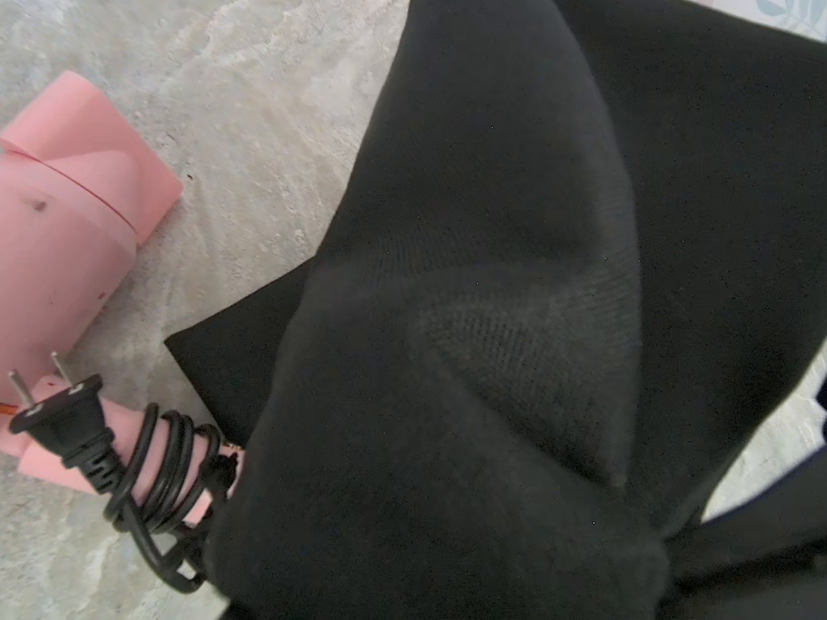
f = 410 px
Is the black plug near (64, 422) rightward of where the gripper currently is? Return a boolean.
False

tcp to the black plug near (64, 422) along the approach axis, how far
1.9 inches

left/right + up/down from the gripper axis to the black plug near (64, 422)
5.0 inches to the left and 1.0 inches down

